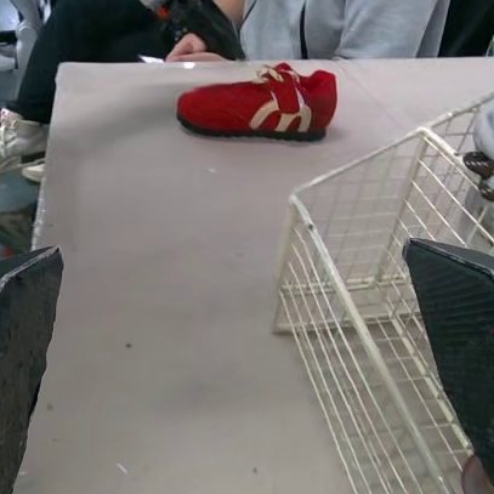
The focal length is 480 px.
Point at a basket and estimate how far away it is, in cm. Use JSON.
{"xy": [347, 308], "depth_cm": 20.0}
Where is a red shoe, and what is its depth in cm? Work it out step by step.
Position in the image: (283, 104)
Endpoints: (181, 96), (335, 104)
Span in the image = √((335 − 181)² + (104 − 96)²) = 154 px
Actual span ≈ 15.6 cm
Distance from the camera = focal length × actual span / span in the image = 480 × 15.6 / 154 = 48.6 cm
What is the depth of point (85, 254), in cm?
35.4
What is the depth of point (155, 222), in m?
0.39
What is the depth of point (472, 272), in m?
0.08
